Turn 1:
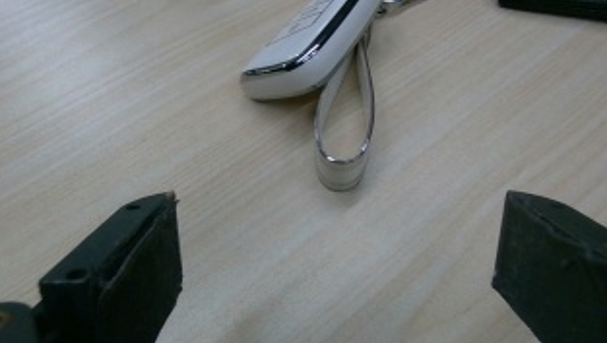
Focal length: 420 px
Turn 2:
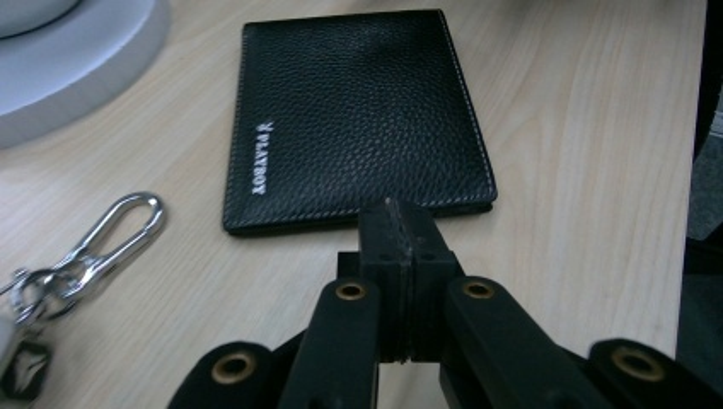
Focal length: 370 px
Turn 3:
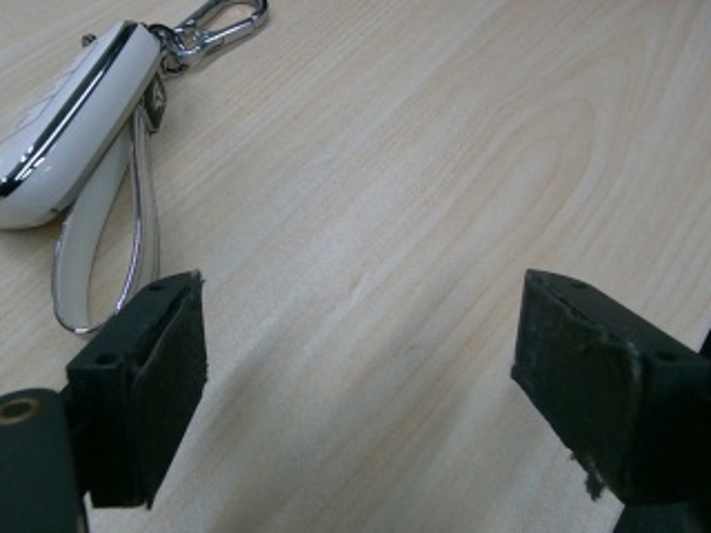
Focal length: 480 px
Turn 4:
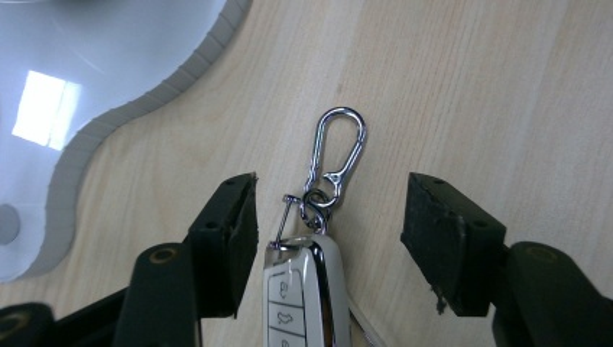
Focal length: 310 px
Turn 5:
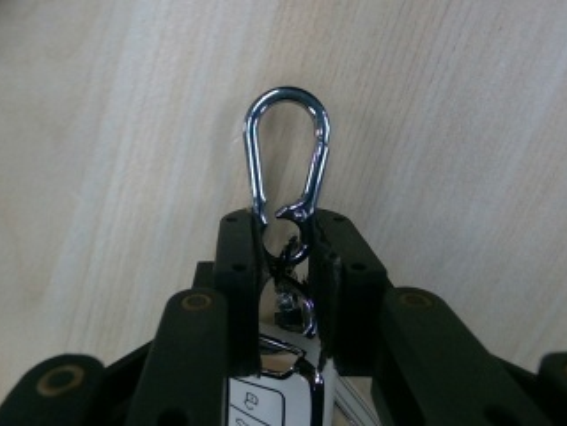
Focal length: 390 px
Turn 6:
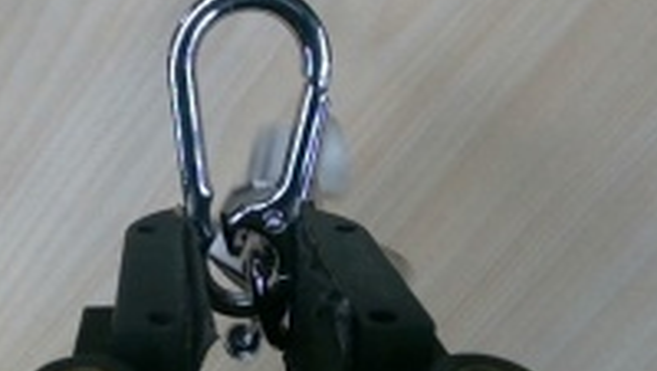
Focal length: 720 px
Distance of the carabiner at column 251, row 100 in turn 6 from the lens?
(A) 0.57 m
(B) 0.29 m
(B) 0.29 m
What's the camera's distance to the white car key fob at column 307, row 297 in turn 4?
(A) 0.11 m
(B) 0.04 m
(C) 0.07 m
(A) 0.11 m
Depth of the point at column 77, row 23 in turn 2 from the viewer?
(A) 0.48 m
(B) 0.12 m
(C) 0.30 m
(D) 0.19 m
(D) 0.19 m
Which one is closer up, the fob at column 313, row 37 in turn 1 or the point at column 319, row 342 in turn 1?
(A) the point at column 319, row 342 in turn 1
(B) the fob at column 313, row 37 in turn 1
(A) the point at column 319, row 342 in turn 1
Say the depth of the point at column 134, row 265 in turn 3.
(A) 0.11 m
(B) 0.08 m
(A) 0.11 m
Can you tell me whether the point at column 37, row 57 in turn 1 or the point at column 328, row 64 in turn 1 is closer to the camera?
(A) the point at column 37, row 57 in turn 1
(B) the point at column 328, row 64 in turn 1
(B) the point at column 328, row 64 in turn 1
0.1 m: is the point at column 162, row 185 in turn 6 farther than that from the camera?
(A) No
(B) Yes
(B) Yes
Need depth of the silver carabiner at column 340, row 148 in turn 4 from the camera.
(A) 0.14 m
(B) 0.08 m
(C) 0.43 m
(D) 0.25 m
(A) 0.14 m
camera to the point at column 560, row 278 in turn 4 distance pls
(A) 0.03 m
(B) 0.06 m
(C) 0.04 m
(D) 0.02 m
(B) 0.06 m
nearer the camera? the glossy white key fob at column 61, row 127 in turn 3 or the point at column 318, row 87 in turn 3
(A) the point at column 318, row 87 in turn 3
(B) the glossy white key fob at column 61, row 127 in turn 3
(B) the glossy white key fob at column 61, row 127 in turn 3
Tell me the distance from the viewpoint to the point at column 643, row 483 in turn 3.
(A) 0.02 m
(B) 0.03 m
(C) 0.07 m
(C) 0.07 m
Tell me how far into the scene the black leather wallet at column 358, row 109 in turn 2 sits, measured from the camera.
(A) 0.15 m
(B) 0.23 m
(A) 0.15 m
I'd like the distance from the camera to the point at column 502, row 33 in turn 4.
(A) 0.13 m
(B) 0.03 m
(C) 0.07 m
(A) 0.13 m
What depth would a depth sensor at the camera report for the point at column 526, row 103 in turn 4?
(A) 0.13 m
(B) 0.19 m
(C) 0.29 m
(A) 0.13 m
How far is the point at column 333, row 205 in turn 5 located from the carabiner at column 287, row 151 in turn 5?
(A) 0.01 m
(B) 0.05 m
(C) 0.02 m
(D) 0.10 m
(C) 0.02 m
